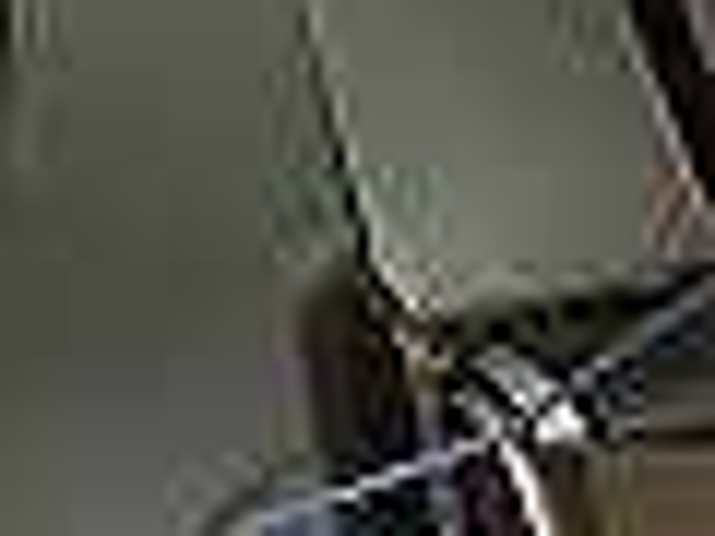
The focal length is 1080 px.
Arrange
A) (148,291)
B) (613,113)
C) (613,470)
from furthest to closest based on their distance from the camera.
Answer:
(613,113), (148,291), (613,470)

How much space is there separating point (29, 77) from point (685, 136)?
0.315 m

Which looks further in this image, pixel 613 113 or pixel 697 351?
pixel 613 113

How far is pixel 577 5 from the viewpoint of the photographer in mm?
549

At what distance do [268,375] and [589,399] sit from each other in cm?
12.7

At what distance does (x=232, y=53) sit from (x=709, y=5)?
0.244 meters

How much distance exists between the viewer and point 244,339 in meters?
0.430

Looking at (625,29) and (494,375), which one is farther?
(625,29)

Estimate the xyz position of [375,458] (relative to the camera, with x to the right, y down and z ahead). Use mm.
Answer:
(6, 73, 430)

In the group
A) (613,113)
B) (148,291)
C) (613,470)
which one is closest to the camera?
(613,470)

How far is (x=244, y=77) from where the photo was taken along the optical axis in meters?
0.453

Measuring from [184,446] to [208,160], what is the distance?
0.115m

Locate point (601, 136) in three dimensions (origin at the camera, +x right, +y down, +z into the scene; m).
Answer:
(0.120, -0.065, 0.533)

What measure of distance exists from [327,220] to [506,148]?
11.3cm

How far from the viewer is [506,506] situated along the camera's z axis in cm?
37.5

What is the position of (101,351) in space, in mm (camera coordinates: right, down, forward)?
(-99, 32, 418)

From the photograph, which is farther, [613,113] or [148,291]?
[613,113]

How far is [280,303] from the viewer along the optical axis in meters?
0.436

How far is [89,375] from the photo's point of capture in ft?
1.364

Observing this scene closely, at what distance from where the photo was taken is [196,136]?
0.443m

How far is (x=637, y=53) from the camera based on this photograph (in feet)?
1.803

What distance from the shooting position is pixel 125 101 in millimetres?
438

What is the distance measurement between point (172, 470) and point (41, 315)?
77 mm
